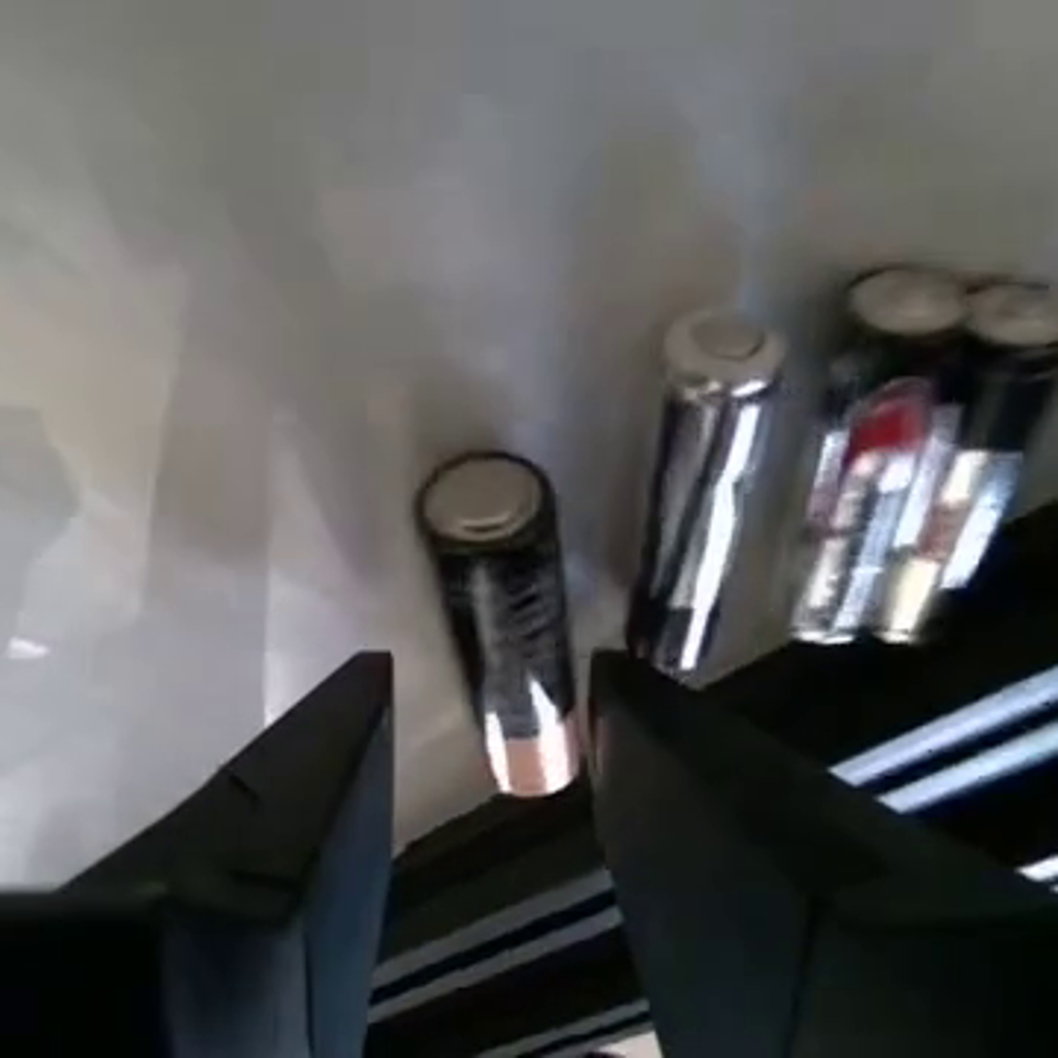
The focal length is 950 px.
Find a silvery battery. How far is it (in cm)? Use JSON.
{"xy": [706, 486], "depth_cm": 9.5}
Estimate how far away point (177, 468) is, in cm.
10.0
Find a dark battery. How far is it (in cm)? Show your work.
Location: (495, 601)
Edge pixels: (453, 632), (567, 615)
Apparent span = sqrt((567 - 453)**2 + (632 - 615)**2) = 115 px
Real span ~ 1.3 cm
Distance = focal length * real span / apparent span = 950 * 1.3 / 115 = 10.7 cm
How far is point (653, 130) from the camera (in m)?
0.075
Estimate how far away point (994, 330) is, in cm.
8.4
